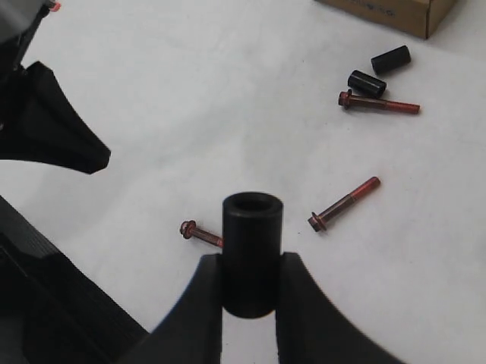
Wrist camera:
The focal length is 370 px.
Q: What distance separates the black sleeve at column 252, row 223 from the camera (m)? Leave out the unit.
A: 0.102
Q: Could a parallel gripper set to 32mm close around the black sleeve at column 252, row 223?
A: Yes
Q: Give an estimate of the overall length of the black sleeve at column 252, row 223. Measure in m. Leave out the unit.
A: 0.037
